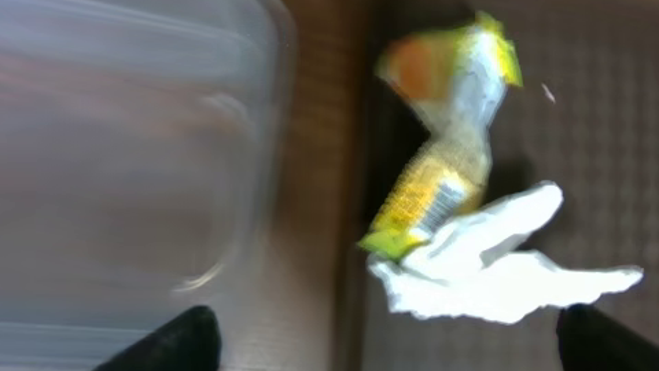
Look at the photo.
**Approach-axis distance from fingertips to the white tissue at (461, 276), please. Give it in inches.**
Roughly 4.2 in ahead of the tips.

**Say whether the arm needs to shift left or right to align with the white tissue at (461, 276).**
The answer is right.

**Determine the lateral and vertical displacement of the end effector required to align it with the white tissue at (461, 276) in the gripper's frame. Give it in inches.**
It's 1.4 in right and 3.0 in down in the gripper's frame.

